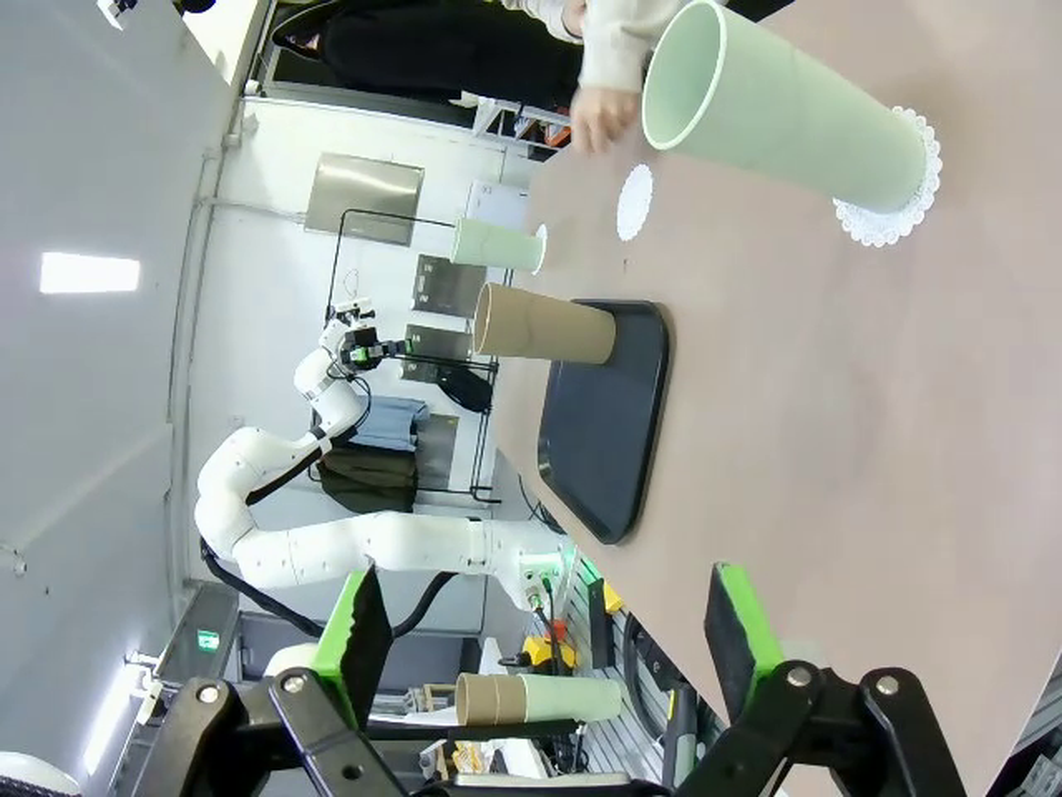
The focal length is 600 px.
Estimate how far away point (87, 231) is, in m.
2.165
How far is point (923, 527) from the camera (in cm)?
27.5
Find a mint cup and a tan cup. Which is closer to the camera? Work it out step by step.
Mint cup: pixel (735, 98), depth ≈ 24.0 cm
Tan cup: pixel (518, 322), depth ≈ 66.2 cm
Comparison: 24.0 < 66.2
Closer: mint cup
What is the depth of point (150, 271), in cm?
299.9
